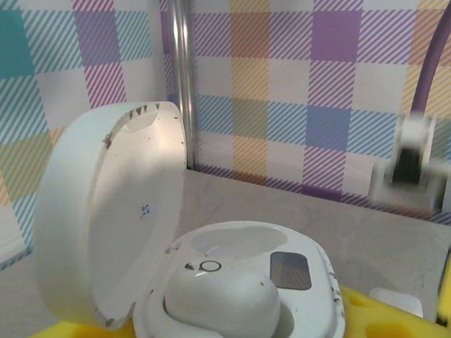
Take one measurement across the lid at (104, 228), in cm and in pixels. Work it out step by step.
Real size ≈ 3.7 cm
Opposite edges: (88, 324), (125, 104)
Size in pixels = √((125 - 88)² + (324 - 104)²) = 223 px
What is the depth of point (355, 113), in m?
0.685
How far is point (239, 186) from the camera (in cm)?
75.1
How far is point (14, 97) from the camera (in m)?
0.507
